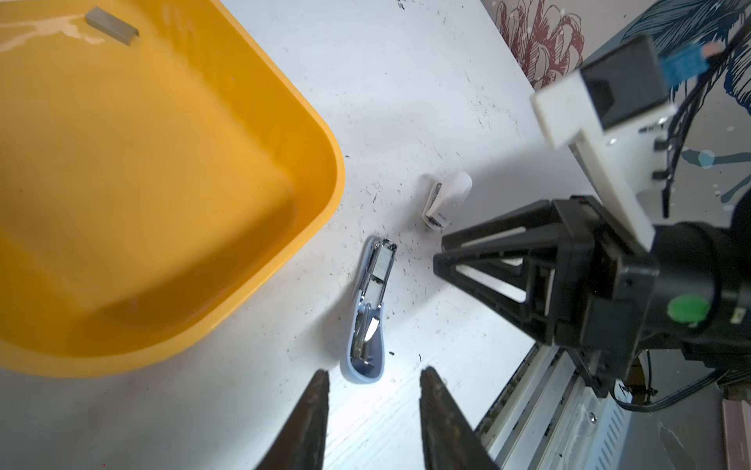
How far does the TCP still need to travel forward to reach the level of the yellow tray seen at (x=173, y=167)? approximately 11.8 centimetres
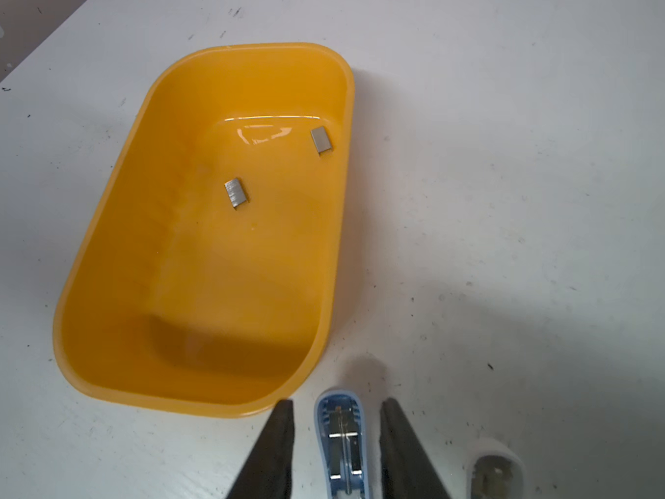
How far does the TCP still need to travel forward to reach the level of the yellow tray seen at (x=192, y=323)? approximately 12.7 centimetres
